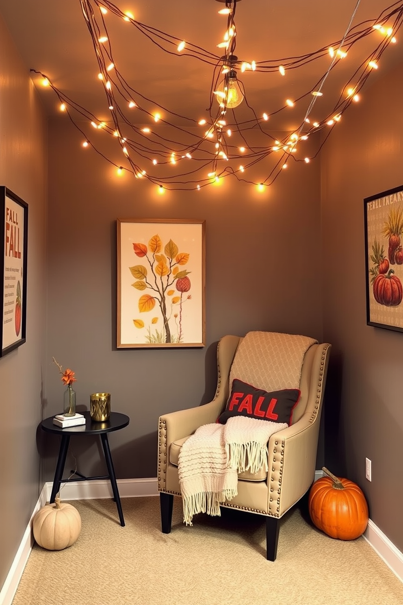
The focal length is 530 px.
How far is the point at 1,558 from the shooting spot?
2.20 meters

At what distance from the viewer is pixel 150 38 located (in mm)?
2340

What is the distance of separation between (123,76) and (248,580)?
2.60m

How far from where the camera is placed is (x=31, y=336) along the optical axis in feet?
9.64

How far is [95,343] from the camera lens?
139 inches

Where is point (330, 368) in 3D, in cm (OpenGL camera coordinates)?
(87, -44, -355)

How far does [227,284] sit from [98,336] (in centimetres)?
95

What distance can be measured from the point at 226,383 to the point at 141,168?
1.55m

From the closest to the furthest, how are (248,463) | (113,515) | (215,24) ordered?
(215,24) < (248,463) < (113,515)

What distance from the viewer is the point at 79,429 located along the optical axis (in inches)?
118

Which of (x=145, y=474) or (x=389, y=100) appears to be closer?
(x=389, y=100)

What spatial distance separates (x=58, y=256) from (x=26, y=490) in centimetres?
148

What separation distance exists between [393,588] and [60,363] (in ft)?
7.53

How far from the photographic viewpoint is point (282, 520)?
3168 millimetres

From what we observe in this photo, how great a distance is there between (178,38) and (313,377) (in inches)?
78.7

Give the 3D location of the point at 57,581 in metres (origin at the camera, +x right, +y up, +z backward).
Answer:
(-0.67, -1.31, -2.47)

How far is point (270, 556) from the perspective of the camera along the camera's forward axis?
268 centimetres

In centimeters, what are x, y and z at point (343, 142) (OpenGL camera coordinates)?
(89, 100, -331)

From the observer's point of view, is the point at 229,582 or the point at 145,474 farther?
the point at 145,474

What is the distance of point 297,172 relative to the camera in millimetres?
3711

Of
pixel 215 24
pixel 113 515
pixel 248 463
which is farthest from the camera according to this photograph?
pixel 113 515

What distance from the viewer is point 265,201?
12.1ft
